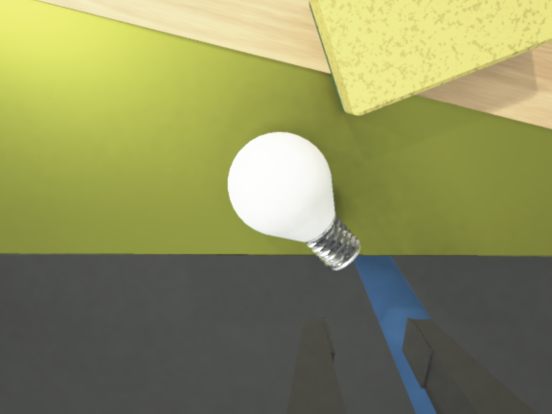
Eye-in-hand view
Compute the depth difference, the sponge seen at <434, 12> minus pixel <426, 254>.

-0.083 m

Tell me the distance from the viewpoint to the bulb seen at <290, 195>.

0.154 m

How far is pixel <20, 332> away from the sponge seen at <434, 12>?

1.691 m

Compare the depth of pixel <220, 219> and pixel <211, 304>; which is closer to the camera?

Pixel <220, 219>

